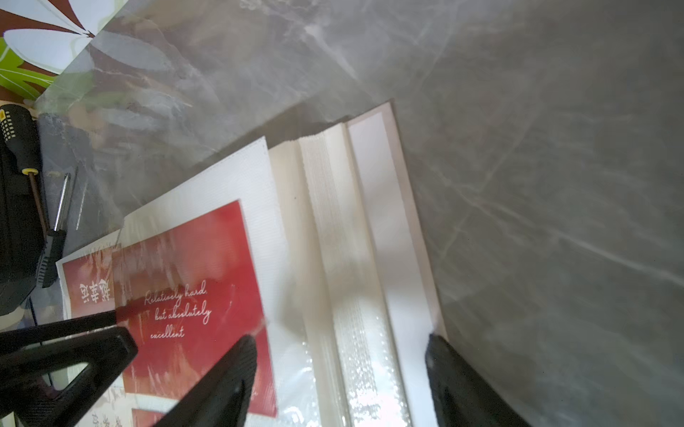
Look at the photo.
The inserted red card seen at <186, 288> is on the left or the right of the end effector?
Answer:
Left, judging by the image.
So how far away from us is the inserted red card seen at <186, 288> in this picture?
Answer:
14.1 cm.
